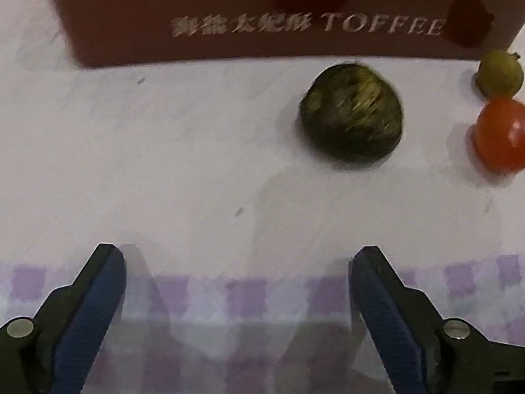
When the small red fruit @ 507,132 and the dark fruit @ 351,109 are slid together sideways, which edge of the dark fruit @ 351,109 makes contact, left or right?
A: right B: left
A
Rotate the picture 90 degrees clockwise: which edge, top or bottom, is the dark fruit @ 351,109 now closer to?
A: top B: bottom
B
